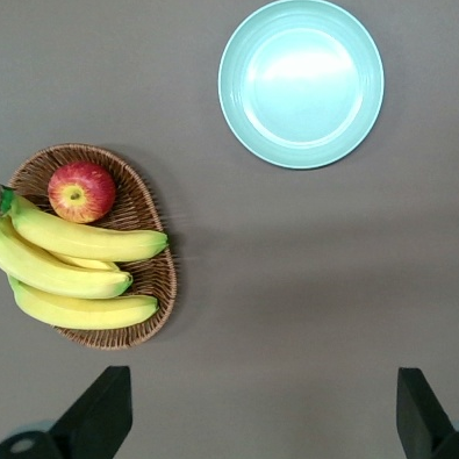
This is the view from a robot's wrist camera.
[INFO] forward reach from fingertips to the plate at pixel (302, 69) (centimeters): 40
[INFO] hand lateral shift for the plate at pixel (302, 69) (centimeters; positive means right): 2
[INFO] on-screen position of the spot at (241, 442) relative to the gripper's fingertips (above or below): below
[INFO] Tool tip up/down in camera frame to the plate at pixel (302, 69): up
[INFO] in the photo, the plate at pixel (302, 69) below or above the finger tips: above
